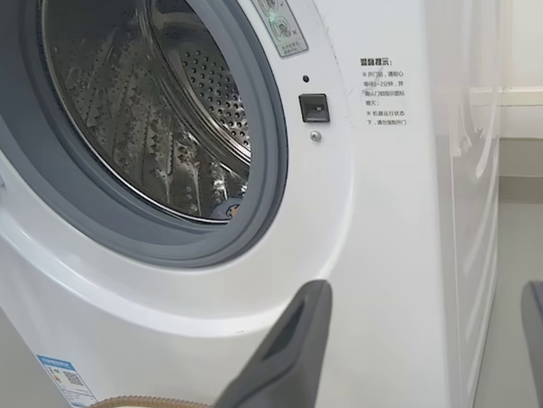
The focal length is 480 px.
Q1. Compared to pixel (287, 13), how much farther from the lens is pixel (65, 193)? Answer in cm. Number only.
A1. 22.7

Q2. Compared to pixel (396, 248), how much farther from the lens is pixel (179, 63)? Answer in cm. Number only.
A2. 47.5

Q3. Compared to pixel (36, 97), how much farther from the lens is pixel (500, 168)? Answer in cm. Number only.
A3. 49.4

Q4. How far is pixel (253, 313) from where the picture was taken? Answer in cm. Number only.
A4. 51.7

